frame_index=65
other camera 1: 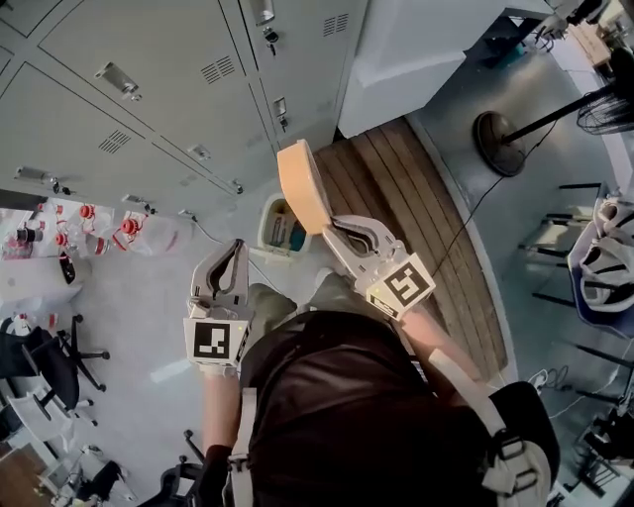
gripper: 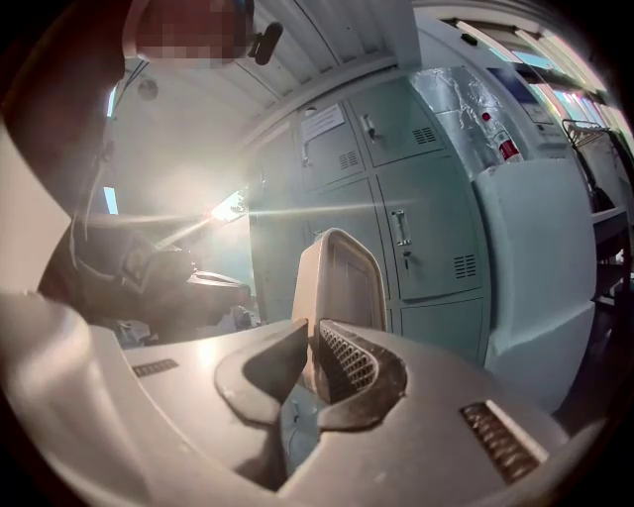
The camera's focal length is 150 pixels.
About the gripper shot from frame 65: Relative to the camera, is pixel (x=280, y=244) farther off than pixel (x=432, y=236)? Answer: yes
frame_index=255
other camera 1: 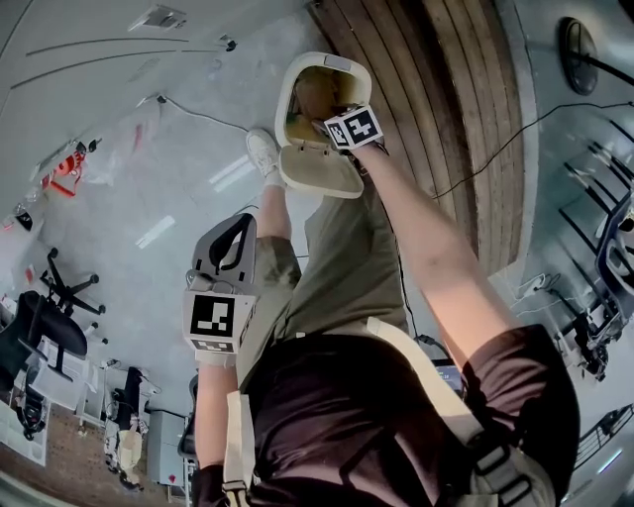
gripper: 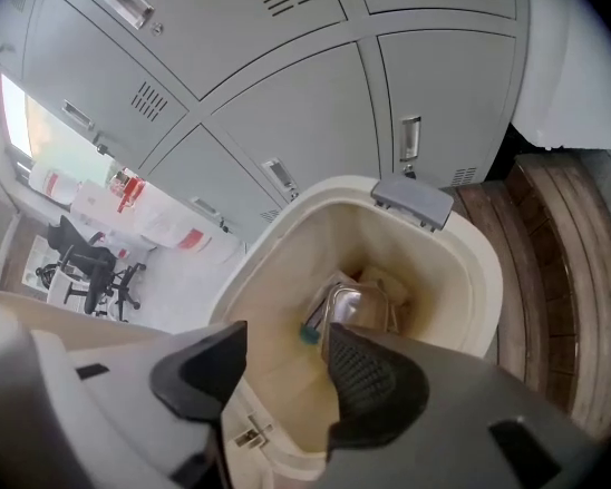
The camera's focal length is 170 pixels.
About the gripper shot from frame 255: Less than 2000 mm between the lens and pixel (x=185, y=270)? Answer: yes
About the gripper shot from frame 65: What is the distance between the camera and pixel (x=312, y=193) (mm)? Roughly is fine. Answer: 598 mm
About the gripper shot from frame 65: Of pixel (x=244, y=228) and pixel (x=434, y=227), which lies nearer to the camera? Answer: pixel (x=434, y=227)
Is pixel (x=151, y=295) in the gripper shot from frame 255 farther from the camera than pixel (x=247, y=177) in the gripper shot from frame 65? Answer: no
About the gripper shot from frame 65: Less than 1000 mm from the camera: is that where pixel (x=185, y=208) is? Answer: no
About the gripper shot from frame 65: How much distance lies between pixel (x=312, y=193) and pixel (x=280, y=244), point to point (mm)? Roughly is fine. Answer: 269 mm
